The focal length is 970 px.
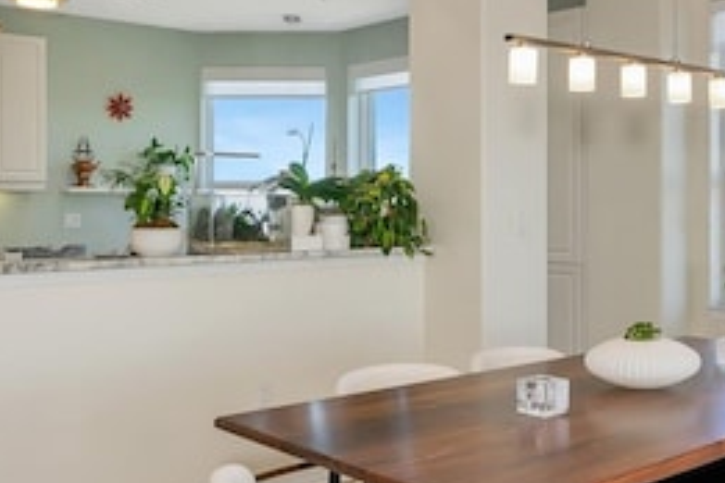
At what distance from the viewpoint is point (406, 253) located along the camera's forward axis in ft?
15.5

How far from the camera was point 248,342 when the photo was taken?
4.31 meters

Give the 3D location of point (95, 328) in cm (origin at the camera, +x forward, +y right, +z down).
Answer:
(391, -98, 33)

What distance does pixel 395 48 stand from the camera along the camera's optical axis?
8334 millimetres

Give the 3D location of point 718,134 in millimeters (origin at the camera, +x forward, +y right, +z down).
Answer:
(5379, 2056, -622)

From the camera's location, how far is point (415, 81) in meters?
4.89

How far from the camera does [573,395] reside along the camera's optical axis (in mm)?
2603

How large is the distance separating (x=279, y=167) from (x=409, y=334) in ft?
14.3

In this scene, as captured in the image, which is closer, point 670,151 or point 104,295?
point 104,295

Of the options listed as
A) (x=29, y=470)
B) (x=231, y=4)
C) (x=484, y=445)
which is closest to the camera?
(x=484, y=445)

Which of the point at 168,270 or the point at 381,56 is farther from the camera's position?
the point at 381,56

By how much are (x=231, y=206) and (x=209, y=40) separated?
4.89 feet

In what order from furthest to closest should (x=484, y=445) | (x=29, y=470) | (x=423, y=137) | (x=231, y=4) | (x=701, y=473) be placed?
(x=231, y=4)
(x=423, y=137)
(x=29, y=470)
(x=701, y=473)
(x=484, y=445)

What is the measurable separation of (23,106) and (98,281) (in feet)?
12.2

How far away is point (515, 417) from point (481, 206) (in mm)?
2261

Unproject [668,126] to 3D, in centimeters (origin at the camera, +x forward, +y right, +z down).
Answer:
(534, 174, -66)

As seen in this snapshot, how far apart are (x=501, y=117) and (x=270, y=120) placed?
469cm

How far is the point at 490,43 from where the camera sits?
450cm

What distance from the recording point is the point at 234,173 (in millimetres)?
8971

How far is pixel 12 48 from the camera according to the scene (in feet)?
23.3

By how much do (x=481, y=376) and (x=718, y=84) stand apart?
1414 mm

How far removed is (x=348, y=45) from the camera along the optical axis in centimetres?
884
